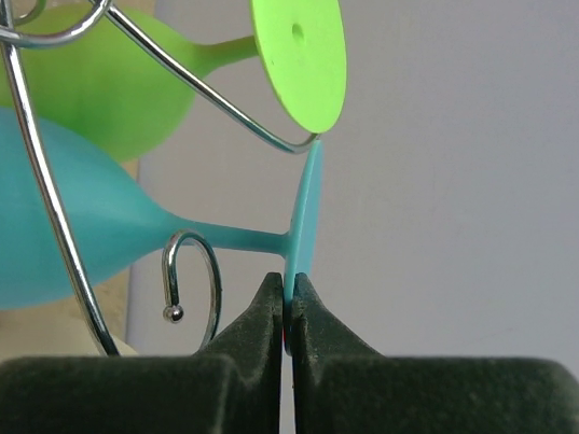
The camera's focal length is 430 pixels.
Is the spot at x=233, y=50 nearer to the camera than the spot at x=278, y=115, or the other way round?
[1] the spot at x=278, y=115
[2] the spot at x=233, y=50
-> [2] the spot at x=233, y=50
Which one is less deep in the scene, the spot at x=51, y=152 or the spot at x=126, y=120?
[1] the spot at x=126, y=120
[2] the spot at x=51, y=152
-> [2] the spot at x=51, y=152
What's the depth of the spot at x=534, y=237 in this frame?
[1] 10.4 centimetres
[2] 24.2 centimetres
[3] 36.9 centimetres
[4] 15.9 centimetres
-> [3] 36.9 centimetres
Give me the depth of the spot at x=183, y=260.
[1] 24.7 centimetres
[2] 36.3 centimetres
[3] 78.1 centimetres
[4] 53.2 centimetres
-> [4] 53.2 centimetres
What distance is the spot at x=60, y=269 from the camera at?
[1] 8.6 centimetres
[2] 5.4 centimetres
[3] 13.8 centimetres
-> [3] 13.8 centimetres
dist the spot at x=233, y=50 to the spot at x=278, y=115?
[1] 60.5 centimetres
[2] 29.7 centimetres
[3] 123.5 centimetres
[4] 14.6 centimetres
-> [2] 29.7 centimetres
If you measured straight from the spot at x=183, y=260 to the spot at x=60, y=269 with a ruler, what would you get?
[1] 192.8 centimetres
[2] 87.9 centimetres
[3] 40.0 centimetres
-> [3] 40.0 centimetres
